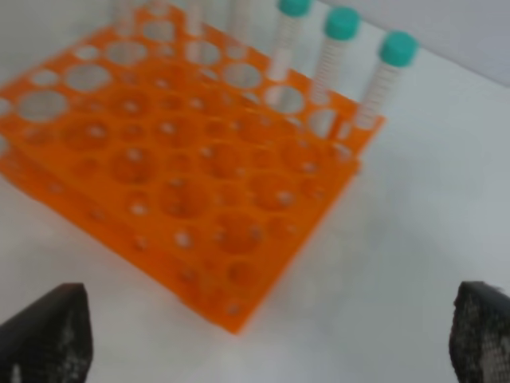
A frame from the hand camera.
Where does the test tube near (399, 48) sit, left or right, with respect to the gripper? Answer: Pretty sure it's right.
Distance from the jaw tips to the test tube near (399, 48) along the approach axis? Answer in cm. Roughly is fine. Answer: 18 centimetres along the approach axis.
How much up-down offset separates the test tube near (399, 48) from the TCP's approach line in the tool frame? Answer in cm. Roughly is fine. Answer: The test tube near (399, 48) is 5 centimetres up.
